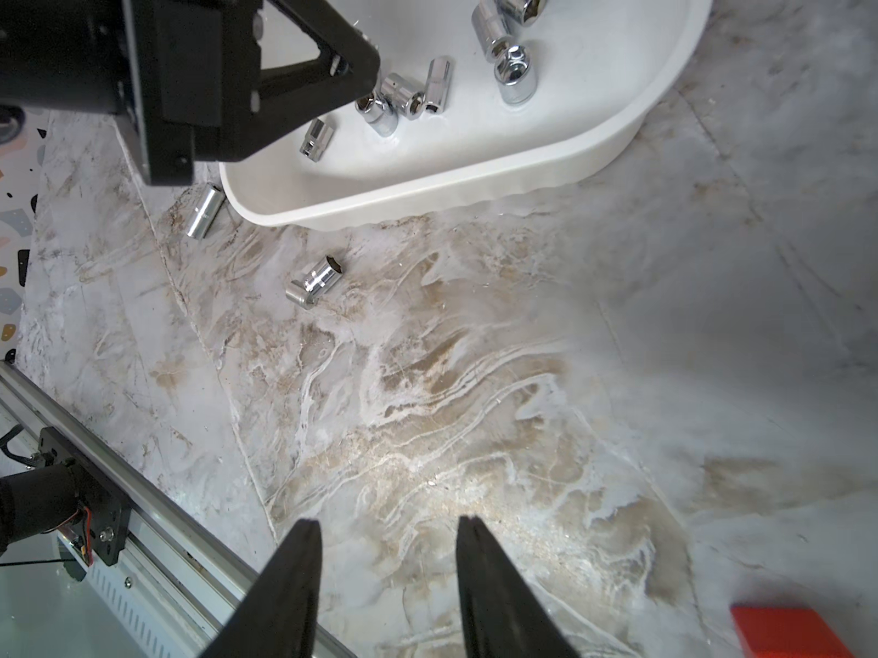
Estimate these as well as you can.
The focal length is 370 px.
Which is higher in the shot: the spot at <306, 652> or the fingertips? the fingertips
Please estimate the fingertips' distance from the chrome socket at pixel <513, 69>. 21.5 cm
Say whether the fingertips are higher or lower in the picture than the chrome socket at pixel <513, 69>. lower
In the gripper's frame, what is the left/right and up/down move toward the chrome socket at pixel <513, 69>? 6.3 cm to the right, 11.4 cm up
